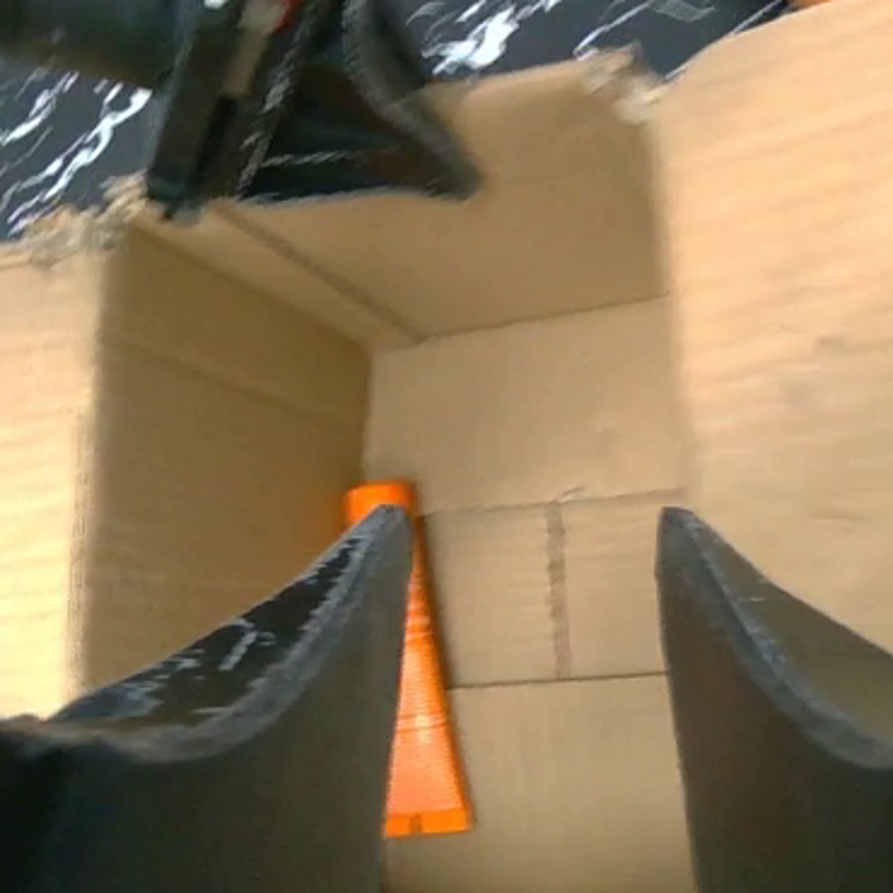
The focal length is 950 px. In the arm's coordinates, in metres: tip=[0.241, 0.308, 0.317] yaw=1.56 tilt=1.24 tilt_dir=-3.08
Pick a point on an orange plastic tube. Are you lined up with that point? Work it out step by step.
Orange plastic tube: at (430, 802)
Spot straight below the gripper: (672, 682)
Gap right in the picture ~ -0.101 m
Gap up in the picture ~ -0.050 m
Picture right, in the arm's axes = (cos(yaw), sin(yaw)) = (cos(1.56), sin(1.56)) = (0.011, 1.000)
Picture up, in the arm's axes = (-sin(yaw), cos(yaw)) = (-1.000, 0.011)
Move = gap right * picture right + gap up * picture up = -0.101 * (0.011, 1.000) + (-0.050) * (-1.000, 0.011) = (0.049, -0.102) m
Target = tip + move = (0.241, 0.308) + (0.049, -0.102) = (0.290, 0.206) m
Length of the move = sqrt(0.049**2 + (-0.102)**2) = 0.113 m
Lined up (within 0.02 m)? 0.113 >= 0.02, so no
